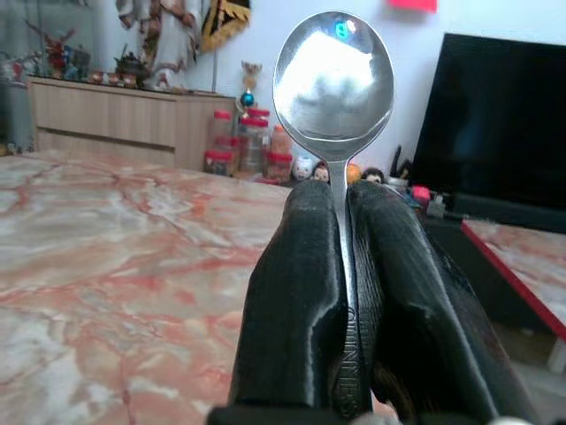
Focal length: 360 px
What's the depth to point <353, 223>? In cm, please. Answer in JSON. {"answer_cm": 8.9}
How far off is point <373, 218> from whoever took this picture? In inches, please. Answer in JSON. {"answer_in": 3.0}
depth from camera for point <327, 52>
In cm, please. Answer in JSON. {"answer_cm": 11.4}
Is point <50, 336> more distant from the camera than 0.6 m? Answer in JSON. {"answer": false}
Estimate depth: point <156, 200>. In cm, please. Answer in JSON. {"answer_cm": 60.4}
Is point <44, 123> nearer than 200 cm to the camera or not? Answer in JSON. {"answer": true}
